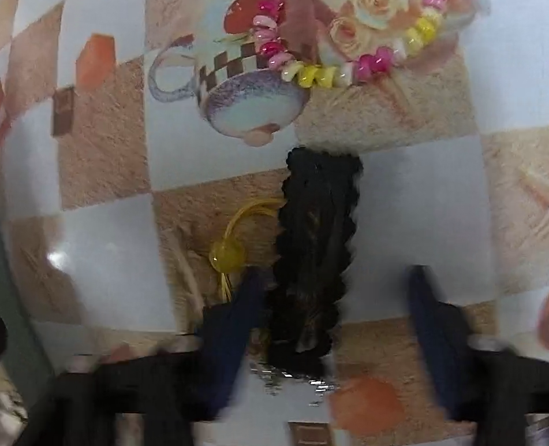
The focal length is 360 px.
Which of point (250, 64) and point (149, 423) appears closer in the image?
point (149, 423)

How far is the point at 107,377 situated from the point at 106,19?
167 millimetres

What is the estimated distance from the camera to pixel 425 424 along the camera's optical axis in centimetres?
12.6

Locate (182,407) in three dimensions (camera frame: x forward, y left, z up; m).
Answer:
(0.067, 0.021, -0.039)

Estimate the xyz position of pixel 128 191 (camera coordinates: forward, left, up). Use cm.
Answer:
(15.3, 6.7, 1.3)

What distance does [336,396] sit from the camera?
0.136 m

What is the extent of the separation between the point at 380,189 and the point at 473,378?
0.074m

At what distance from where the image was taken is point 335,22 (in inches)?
4.69

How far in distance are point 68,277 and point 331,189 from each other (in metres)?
0.151

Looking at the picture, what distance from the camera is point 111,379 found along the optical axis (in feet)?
0.247

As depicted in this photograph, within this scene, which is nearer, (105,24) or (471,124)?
(471,124)

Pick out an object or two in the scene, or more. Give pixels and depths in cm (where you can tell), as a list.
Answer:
- black scalloped hair clip (318, 249): 11.8 cm
- cord (223, 255)

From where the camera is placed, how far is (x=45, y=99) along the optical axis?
16.8 centimetres

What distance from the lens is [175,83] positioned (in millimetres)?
140

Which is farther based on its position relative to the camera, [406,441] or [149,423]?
[406,441]

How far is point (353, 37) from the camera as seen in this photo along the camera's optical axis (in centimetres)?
11.8

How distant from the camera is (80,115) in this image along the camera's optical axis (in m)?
0.159

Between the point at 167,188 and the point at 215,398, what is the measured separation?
0.094 metres
